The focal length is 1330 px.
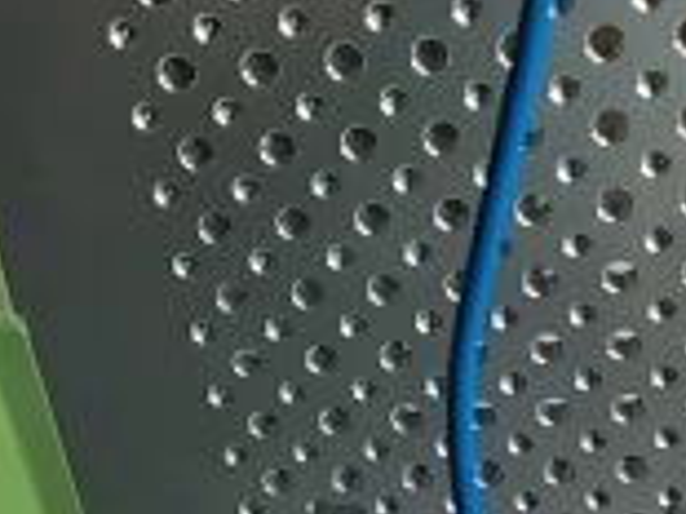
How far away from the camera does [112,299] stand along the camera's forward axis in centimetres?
35.4

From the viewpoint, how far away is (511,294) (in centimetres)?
33.4

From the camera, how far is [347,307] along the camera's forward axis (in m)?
0.34

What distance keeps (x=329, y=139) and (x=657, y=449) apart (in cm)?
12.1

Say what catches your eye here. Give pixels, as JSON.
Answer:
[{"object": "blue cable", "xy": [502, 228]}]

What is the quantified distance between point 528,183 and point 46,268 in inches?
4.95

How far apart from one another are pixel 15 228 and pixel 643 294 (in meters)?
0.16

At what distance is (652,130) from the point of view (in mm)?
307

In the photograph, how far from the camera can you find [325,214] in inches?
13.09

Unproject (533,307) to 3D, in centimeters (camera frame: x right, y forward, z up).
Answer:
(4.8, 33.5, -1.3)

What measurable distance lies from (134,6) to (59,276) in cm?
7.7

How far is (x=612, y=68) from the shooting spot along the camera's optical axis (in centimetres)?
30.2

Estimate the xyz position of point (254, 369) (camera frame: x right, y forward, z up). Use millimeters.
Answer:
(-23, 359, -30)

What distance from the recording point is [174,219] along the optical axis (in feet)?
1.11

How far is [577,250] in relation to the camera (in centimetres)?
32.8
